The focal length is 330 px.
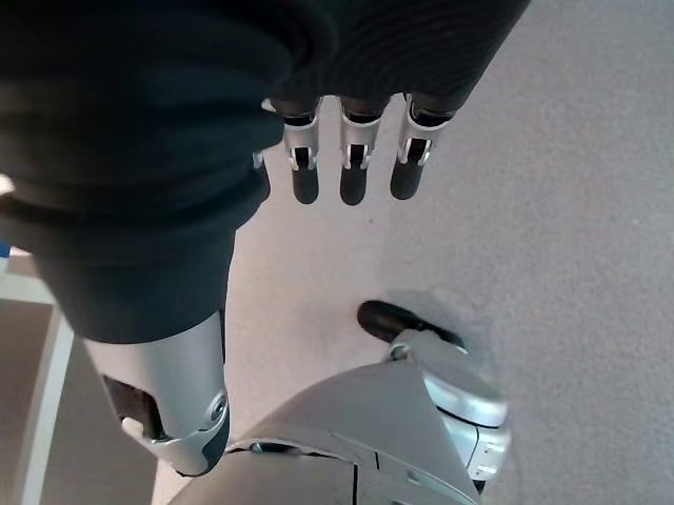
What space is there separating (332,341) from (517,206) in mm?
428

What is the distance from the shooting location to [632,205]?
1.833 ft

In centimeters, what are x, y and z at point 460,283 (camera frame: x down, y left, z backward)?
(2.9, -25.9, -61.5)

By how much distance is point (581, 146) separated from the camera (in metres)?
0.59

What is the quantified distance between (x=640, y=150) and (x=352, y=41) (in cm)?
75.0

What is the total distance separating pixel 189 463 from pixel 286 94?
111mm

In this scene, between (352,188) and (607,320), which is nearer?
(352,188)

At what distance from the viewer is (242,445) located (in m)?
0.16

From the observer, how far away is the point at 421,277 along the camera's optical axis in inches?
25.07

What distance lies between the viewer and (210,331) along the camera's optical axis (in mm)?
82

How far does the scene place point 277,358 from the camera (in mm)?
698

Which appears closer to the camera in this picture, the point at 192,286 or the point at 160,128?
the point at 160,128

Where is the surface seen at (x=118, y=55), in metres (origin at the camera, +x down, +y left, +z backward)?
(-0.028, 0.027, -0.044)

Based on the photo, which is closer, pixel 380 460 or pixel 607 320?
pixel 380 460

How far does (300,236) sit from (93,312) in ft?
2.16

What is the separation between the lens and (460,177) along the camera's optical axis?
0.65 metres

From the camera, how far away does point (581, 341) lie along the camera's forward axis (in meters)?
0.55

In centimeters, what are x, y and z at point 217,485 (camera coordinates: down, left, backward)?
(8.9, 4.2, -13.6)

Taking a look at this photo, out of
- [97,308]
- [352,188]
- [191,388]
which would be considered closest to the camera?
[97,308]

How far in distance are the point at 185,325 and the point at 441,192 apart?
65.5cm

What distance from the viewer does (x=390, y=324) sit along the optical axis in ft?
2.00

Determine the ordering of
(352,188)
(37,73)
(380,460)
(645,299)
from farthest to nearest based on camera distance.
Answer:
(645,299), (352,188), (380,460), (37,73)
